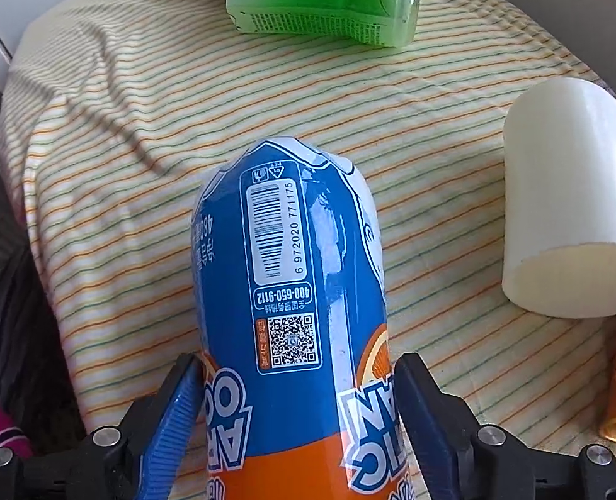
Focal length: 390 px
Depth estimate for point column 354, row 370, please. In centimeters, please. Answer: 9.6 cm
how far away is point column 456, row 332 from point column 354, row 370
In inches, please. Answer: 3.1 in
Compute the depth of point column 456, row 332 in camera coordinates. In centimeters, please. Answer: 15.6 cm
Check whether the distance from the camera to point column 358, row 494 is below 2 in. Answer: no
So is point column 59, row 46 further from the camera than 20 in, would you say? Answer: no
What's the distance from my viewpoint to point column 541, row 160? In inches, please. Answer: 5.2 in
